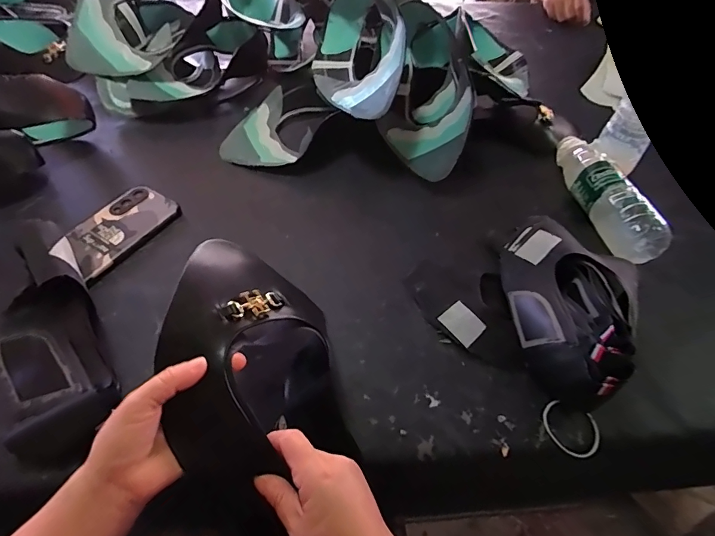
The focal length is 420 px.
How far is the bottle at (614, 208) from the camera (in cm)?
57.0
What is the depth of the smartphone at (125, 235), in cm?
50.9
